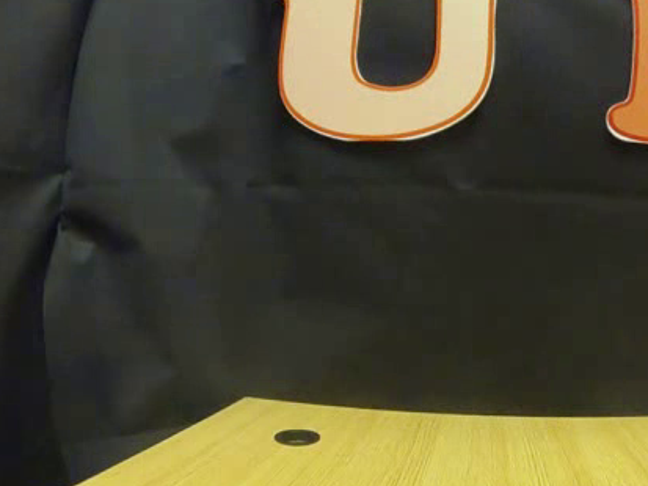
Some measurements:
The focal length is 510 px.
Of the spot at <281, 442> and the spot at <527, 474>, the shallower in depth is the spot at <527, 474>.
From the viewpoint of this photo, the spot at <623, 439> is 475 mm away.
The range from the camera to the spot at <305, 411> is 645 mm.
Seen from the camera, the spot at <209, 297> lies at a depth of 687 mm.
